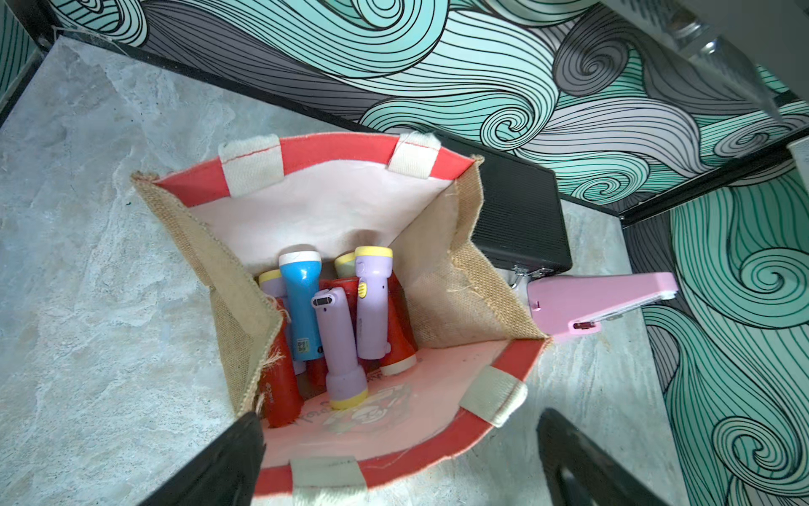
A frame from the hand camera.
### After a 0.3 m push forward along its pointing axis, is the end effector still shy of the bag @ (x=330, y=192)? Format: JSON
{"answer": false}

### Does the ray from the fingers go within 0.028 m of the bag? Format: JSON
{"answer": false}

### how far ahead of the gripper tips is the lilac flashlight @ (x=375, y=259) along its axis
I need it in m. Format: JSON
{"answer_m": 0.231}

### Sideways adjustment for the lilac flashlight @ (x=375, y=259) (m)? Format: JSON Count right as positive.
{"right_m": -0.028}

